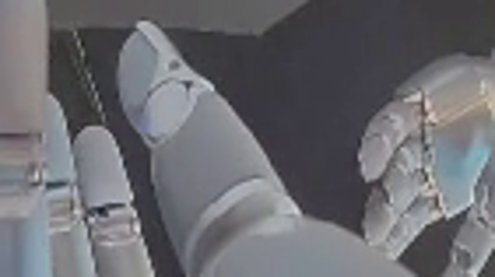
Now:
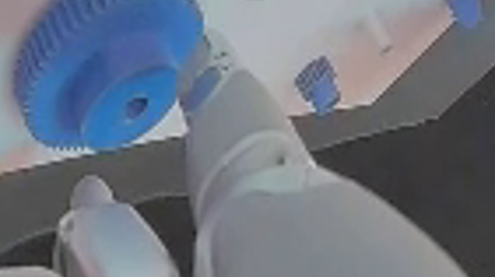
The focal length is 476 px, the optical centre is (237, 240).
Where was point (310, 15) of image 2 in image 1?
out of view
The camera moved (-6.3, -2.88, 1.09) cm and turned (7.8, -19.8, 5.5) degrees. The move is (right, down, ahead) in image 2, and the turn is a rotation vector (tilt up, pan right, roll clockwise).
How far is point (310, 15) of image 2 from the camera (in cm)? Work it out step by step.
Same point in image 1: out of view, so can't triangulate
Depth by eye ≈ 20.7 cm
